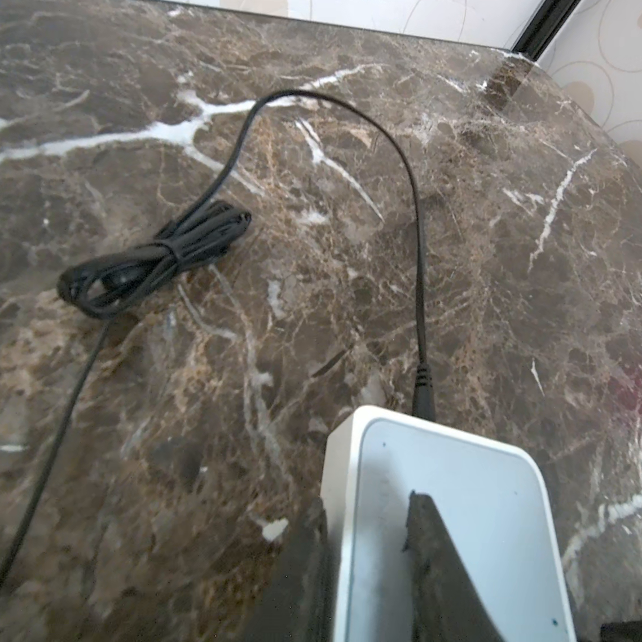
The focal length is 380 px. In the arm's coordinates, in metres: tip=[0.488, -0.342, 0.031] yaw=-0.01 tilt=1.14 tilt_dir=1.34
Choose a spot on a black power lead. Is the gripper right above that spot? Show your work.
Black power lead: pixel (102, 285)
Spot straight below the gripper: (362, 522)
Error right in the image ≈ -0.076 m
Error up in the image ≈ 0.055 m
Image right, in the arm's axes = (cos(yaw), sin(yaw)) = (cos(-0.01), sin(-0.01)) = (1.000, -0.010)
Image up, in the arm's axes = (-sin(yaw), cos(yaw)) = (0.010, 1.000)
Move = error right * image right + error up * image up = -0.076 * (1.000, -0.010) + 0.055 * (0.010, 1.000) = (-0.075, 0.056) m
Goal = tip + move = (0.488, -0.342) + (-0.075, 0.056) = (0.413, -0.286) m
Distance to move = sqrt((-0.075)^2 + 0.056^2) = 0.094 m
Lined up (within 0.02 m)? 0.094 >= 0.02, so no
